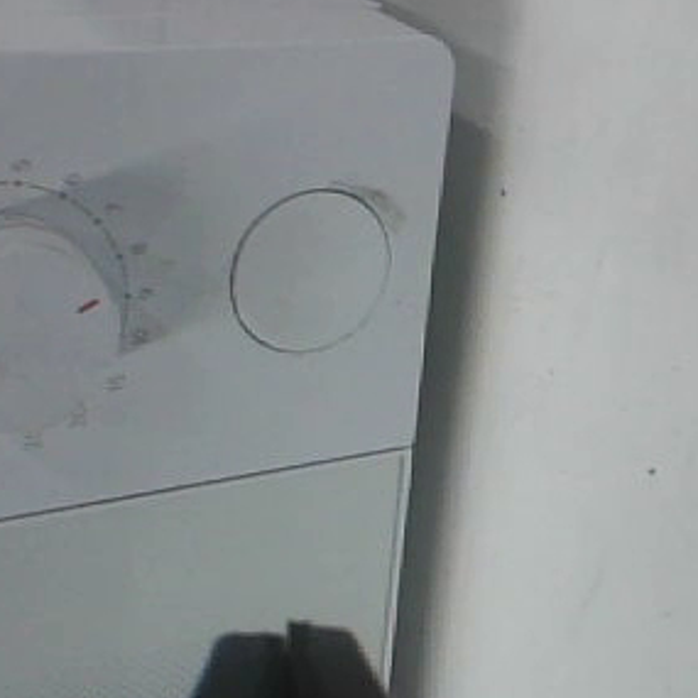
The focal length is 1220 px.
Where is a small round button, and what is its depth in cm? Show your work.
Position in the image: (309, 277)
Endpoints: (311, 192), (311, 351)
Size in pixels = 351 - 192 = 159 px
True size: about 3.5 cm
Distance = focal length * true size / size in pixels = 1220 * 3.5 / 159 = 26.9 cm
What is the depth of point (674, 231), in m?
0.21
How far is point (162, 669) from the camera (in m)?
0.29
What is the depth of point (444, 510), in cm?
30.7
